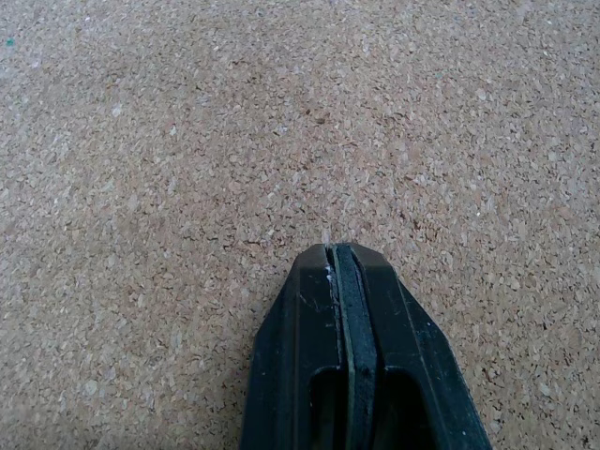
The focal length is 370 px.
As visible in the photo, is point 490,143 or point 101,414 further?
point 490,143

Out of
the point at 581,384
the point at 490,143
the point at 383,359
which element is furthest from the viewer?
the point at 490,143

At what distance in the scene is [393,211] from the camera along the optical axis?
0.109m

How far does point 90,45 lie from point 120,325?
111 mm

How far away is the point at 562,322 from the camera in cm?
9.4

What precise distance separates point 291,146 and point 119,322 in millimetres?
73

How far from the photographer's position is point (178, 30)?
0.466 ft

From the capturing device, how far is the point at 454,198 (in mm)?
109

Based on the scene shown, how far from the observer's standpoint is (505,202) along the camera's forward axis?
0.107 metres

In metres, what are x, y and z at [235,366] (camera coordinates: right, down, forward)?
(-0.017, 0.036, 0.096)

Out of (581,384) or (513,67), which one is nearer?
(581,384)

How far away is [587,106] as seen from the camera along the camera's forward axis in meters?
0.117

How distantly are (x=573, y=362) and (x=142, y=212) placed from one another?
4.92 inches

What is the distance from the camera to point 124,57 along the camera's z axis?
13.9 centimetres

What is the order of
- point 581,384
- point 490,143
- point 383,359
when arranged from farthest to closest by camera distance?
point 490,143 > point 581,384 > point 383,359

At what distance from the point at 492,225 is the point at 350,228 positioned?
41 mm

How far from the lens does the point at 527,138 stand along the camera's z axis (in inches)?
4.51

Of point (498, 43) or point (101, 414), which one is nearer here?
point (101, 414)

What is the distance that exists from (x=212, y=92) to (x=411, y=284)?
0.303ft

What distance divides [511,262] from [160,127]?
0.117 metres

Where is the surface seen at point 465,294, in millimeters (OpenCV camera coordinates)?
(44, 18, 98)

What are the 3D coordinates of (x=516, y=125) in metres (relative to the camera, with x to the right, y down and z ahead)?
(0.069, -0.032, 0.117)

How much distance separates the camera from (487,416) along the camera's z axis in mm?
88
